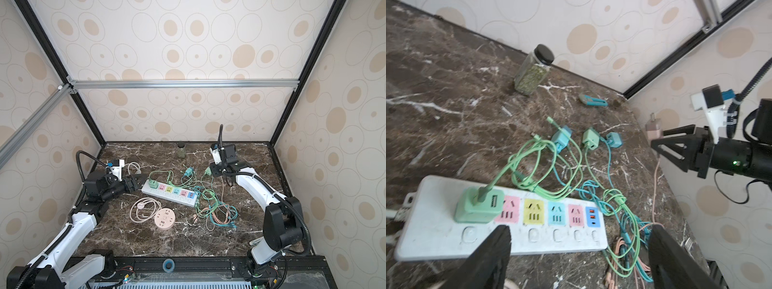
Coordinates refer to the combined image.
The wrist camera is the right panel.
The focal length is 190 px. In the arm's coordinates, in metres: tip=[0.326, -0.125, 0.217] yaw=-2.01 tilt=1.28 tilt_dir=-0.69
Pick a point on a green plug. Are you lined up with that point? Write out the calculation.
Green plug: at (478, 206)
Spot straight below the gripper: (459, 278)
Offset right in the image ≈ -0.021 m (as if seen from straight overhead; perspective puts the point's pixel right of the landing spot)
Offset up in the image ≈ 0.051 m
Image right, in the arm's axes = (cos(yaw), sin(yaw)) = (cos(-2.01), sin(-2.01)) = (-0.425, -0.905)
Image up, in the arm's axes = (-sin(yaw), cos(yaw)) = (0.905, -0.425)
Move = offset right × image right + offset up × image up = -0.021 × (-0.425, -0.905) + 0.051 × (0.905, -0.425) = (0.055, -0.003) m
New position = tip + move = (0.326, -0.125) + (0.055, -0.003) = (0.381, -0.128) m
Distance to move = √(0.055² + (-0.003)²) = 0.055 m
Lined up (within 0.02 m)? 0.055 ≥ 0.02, so no
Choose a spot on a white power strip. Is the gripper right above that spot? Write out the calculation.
White power strip: at (430, 239)
Spot straight below the gripper: (459, 278)
Offset right in the image ≈ -0.046 m
Offset up in the image ≈ 0.027 m
Image right, in the arm's axes = (cos(yaw), sin(yaw)) = (cos(-2.01), sin(-2.01)) = (-0.425, -0.905)
Image up, in the arm's axes = (-sin(yaw), cos(yaw)) = (0.905, -0.425)
Move = offset right × image right + offset up × image up = -0.046 × (-0.425, -0.905) + 0.027 × (0.905, -0.425) = (0.044, 0.030) m
New position = tip + move = (0.326, -0.125) + (0.044, 0.030) = (0.370, -0.095) m
Distance to move = √(0.044² + 0.030²) = 0.053 m
Lined up (within 0.02 m)? 0.053 ≥ 0.02, so no
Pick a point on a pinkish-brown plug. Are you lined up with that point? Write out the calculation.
Pinkish-brown plug: at (652, 130)
Spot straight below the gripper: (459, 278)
Offset right in the image ≈ 0.235 m
Offset up in the image ≈ 0.226 m
Image right, in the arm's axes = (cos(yaw), sin(yaw)) = (cos(-2.01), sin(-2.01)) = (-0.425, -0.905)
Image up, in the arm's axes = (-sin(yaw), cos(yaw)) = (0.905, -0.425)
Move = offset right × image right + offset up × image up = 0.235 × (-0.425, -0.905) + 0.226 × (0.905, -0.425) = (0.105, -0.309) m
New position = tip + move = (0.326, -0.125) + (0.105, -0.309) = (0.431, -0.434) m
Distance to move = √(0.105² + (-0.309)²) = 0.326 m
Lined up (within 0.02 m)? 0.326 ≥ 0.02, so no
